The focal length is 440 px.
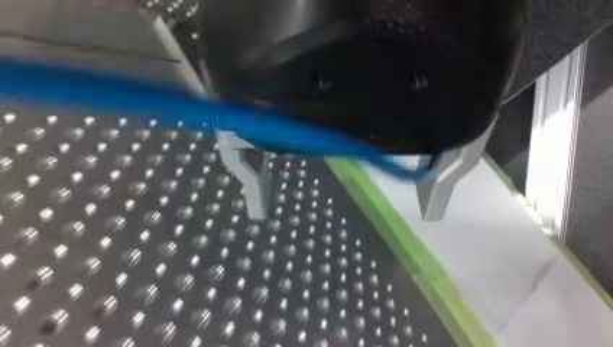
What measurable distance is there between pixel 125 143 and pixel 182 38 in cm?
14.7

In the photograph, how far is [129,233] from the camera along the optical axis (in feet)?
0.722

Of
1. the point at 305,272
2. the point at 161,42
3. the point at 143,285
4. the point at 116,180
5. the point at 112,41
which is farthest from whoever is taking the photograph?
the point at 161,42

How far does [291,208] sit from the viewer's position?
0.312 metres

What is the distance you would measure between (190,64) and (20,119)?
14.7cm

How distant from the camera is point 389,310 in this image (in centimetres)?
30.4

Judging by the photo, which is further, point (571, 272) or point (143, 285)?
point (571, 272)

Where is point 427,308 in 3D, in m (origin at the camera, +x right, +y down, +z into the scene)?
(0.087, 0.092, 0.333)

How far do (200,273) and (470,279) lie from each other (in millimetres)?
271

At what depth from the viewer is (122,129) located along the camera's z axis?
263 millimetres

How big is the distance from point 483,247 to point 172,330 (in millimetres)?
364

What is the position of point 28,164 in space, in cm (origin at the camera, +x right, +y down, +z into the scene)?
(-13.6, -1.1, 21.1)

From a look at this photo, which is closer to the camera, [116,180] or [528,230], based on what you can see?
[116,180]

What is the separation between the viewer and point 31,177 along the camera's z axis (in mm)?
208

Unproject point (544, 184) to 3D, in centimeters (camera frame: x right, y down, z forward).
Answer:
(34.3, -0.4, 65.1)

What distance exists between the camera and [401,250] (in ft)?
1.192

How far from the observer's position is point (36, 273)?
0.181 metres

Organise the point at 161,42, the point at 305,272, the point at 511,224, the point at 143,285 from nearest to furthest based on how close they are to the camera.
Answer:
the point at 143,285, the point at 305,272, the point at 161,42, the point at 511,224

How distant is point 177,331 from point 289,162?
0.177 m

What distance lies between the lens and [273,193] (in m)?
0.312

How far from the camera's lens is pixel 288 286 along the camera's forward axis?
0.261 metres

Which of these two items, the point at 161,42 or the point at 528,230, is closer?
the point at 161,42

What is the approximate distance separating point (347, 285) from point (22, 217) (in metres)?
0.189
